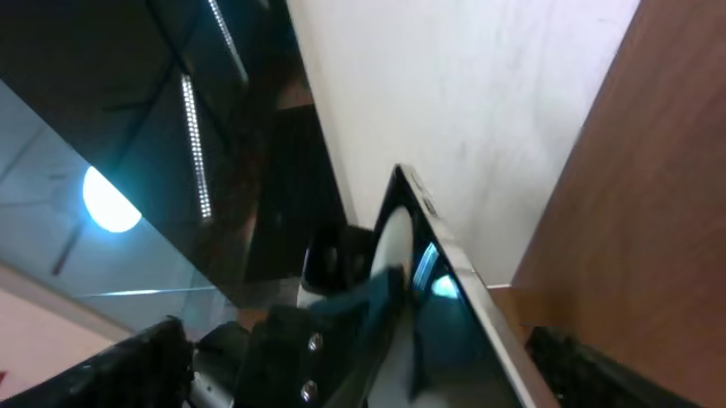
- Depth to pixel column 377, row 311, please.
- 12.7 cm.
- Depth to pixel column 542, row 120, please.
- 52.6 cm.
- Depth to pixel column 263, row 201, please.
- 74.0 cm.
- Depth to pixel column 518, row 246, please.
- 80.3 cm.
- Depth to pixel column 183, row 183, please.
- 70.0 cm.
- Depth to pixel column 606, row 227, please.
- 49.9 cm.
